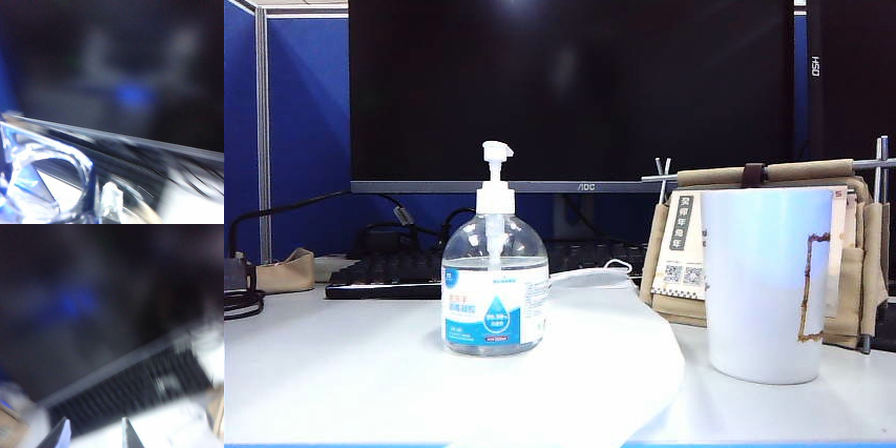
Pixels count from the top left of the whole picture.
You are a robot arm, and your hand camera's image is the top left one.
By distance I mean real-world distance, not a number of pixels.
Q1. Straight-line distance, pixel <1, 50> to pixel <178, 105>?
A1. 40.2 cm

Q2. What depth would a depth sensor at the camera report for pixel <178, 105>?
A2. 42.3 cm

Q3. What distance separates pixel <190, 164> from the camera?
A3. 62.1 cm

